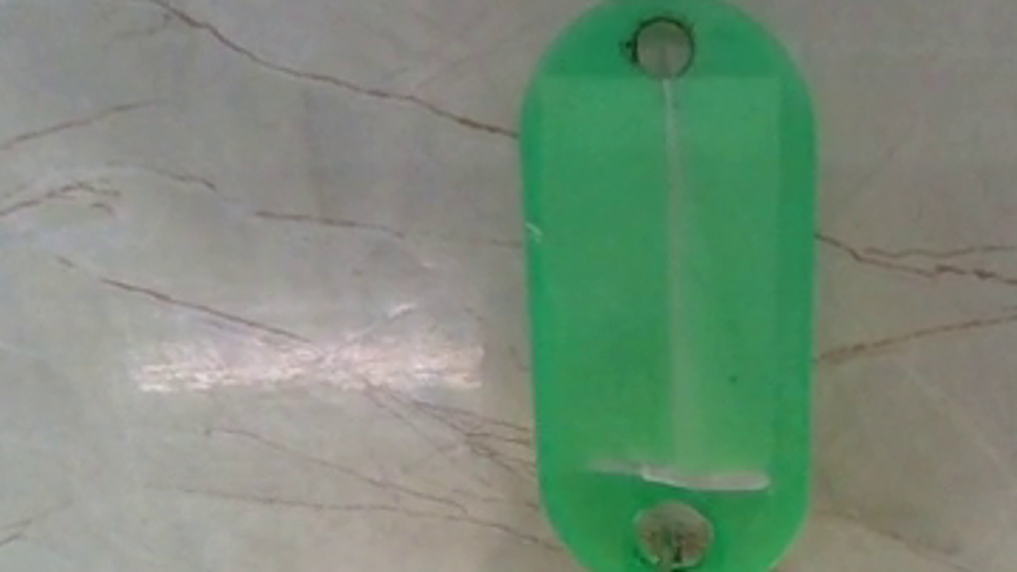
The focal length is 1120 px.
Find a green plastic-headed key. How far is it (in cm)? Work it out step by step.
Pixel: (672, 290)
Endpoints: (525, 297), (814, 297)
Span in the image = 814 − 525 = 289 px
Real span ≈ 2.2 cm
Distance = focal length × real span ÷ span in the image = 1120 × 2.2 ÷ 289 = 8.5 cm
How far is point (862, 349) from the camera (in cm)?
9.1
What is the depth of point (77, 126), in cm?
8.7
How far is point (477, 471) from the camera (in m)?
0.098
